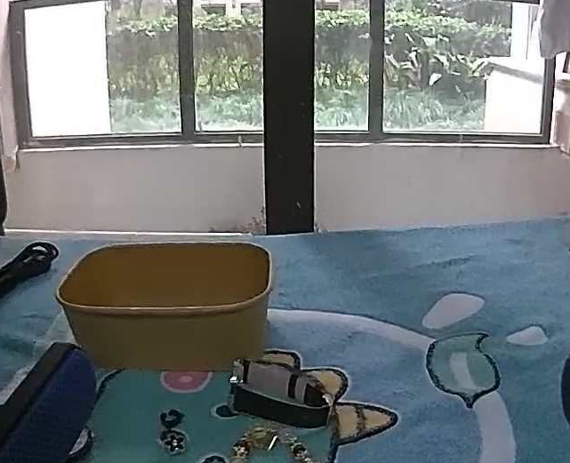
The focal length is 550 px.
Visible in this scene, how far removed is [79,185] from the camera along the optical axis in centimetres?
206.9

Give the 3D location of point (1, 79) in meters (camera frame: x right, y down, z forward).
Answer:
(-1.143, -0.580, 1.910)

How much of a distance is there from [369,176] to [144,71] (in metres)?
0.954

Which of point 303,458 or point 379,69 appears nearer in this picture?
point 303,458

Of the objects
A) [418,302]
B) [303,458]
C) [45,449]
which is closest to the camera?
[45,449]

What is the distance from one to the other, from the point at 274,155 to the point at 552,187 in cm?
169.2

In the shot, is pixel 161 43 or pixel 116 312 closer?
pixel 116 312

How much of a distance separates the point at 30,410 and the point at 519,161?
212.9cm

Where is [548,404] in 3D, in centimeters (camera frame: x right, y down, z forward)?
(16.4, 11.3, 30.6)

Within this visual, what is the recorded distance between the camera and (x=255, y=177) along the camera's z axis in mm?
2035

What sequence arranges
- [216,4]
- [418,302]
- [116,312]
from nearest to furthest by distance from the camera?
[116,312] → [418,302] → [216,4]

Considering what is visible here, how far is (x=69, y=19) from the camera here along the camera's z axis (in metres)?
1.922

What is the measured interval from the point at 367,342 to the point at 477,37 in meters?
1.856

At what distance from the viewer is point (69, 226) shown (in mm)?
2122

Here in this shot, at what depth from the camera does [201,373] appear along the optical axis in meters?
0.374

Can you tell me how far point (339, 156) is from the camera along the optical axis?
6.556ft

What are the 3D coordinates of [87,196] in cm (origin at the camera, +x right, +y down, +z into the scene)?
(-79.0, -12.9, 208.4)

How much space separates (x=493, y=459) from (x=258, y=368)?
0.161 meters

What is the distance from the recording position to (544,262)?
19.32 inches

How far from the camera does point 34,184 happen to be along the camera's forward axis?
207.6 cm

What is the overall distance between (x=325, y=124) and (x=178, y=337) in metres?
1.782

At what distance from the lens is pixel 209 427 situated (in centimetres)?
32.2

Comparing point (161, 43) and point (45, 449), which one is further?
point (161, 43)
